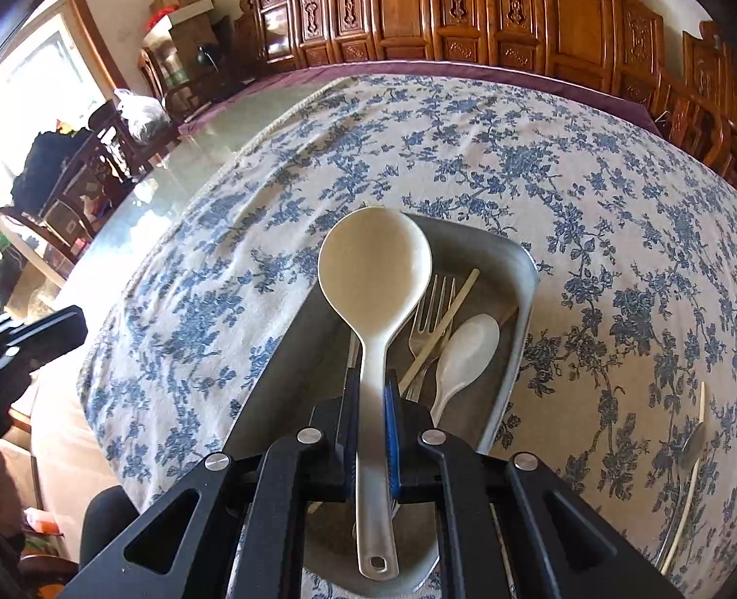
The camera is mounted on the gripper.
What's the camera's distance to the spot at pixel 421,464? Roughly 2.9 in.
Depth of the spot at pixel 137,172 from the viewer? Roughly 38.1 in.
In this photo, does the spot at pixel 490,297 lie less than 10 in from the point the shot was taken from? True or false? True
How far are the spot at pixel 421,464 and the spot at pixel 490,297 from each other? Roughly 6.1 in in a straight line.
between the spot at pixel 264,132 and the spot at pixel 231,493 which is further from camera The farther one is the spot at pixel 264,132.
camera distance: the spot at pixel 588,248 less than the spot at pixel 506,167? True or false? True
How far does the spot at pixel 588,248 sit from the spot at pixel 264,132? Looks like 20.6 in.
